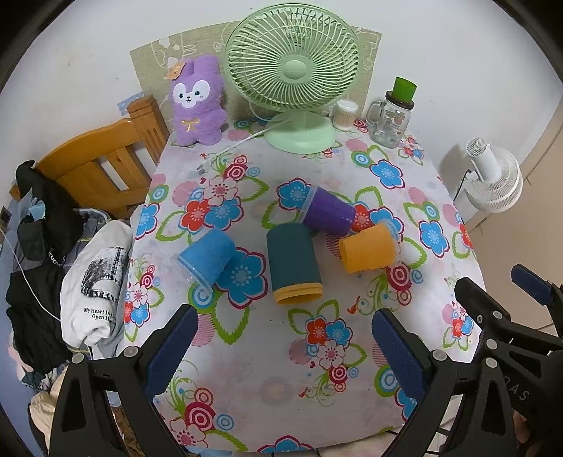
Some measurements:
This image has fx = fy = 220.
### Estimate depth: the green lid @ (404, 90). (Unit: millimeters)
329 mm

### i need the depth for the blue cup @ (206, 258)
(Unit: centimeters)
27.8 cm

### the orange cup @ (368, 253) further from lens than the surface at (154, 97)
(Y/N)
N

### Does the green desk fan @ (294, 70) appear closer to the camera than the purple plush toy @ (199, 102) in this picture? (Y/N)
Y

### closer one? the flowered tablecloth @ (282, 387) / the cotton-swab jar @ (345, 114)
The flowered tablecloth

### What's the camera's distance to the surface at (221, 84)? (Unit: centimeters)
37.1 cm

